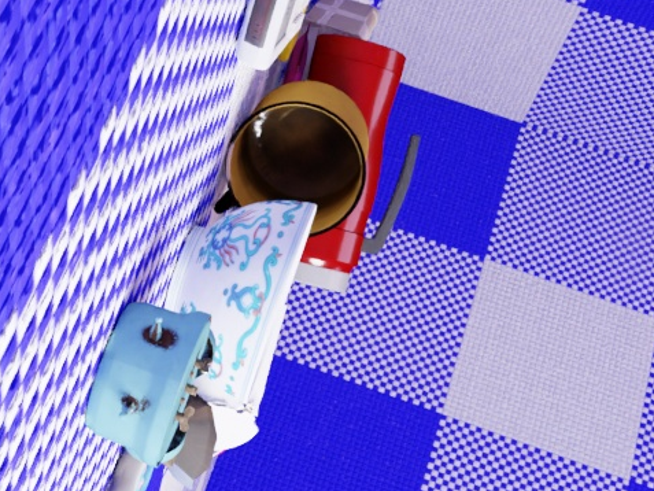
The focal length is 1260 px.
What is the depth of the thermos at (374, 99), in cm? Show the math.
Edge pixels: (350, 35), (342, 291)
Real size across the line of sight ≈ 21.1 cm
Size in the image = √((350 − 342)² + (291 − 35)²) = 256 px
Depth = focal length × real size / size in the image = 1260 × 21.1 / 256 = 103.9 cm
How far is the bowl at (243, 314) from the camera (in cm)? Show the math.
Edge pixels: (272, 201), (212, 405)
Real size across the line of sight ≈ 14.6 cm
Size in the image = √((272 − 212)² + (405 − 201)²) = 213 px
Depth = focal length × real size / size in the image = 1260 × 14.6 / 213 = 86.4 cm
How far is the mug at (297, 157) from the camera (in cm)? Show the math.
Edge pixels: (313, 80), (313, 236)
Real size across the line of sight ≈ 11.7 cm
Size in the image = 236 − 80 = 156 px
Depth = focal length × real size / size in the image = 1260 × 11.7 / 156 = 94.5 cm
